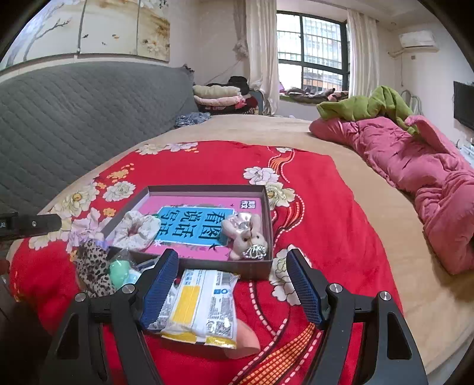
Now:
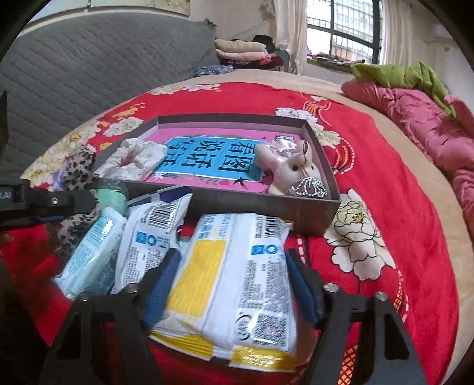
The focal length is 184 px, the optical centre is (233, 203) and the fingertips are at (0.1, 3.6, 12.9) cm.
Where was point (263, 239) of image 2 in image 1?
[220, 286]
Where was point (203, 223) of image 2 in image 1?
[186, 275]
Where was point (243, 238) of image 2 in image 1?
[209, 285]
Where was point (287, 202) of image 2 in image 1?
[237, 264]
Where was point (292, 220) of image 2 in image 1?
[240, 273]
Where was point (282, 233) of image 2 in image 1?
[232, 282]
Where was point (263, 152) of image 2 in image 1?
[226, 226]
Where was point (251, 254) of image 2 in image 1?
[213, 294]
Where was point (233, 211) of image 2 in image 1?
[204, 268]
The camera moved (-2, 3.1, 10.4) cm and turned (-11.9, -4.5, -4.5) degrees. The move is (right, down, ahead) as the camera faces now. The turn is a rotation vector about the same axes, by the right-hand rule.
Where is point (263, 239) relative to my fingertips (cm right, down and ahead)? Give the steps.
In image 1: (220, 286)
Lens distortion: too large to triangulate
Estimated depth ≈ 11.5 cm
Right of the camera = (x - centre x) · depth / focal length = (263 - 233) · 11.5 / 184 = 1.9 cm
Down from the camera = (y - centre y) · depth / focal length = (239 - 203) · 11.5 / 184 = 2.2 cm
Offset = (right, down, depth) - fingertips = (1.9, 2.2, 11.5) - (0.1, 3.6, 12.9) = (1.8, -1.4, -1.4) cm
Would the fingertips close on that exact spot? maybe
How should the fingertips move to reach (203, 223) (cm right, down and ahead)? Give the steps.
In image 1: (186, 275)
Lens distortion: too large to triangulate
Estimated depth ≈ 13.5 cm
Right of the camera = (x - centre x) · depth / focal length = (203 - 233) · 13.5 / 184 = -2.2 cm
Down from the camera = (y - centre y) · depth / focal length = (223 - 203) · 13.5 / 184 = 1.5 cm
Offset = (right, down, depth) - fingertips = (-2.2, 1.5, 13.5) - (0.1, 3.6, 12.9) = (-2.3, -2.1, 0.6) cm
Would the fingertips close on that exact spot? no
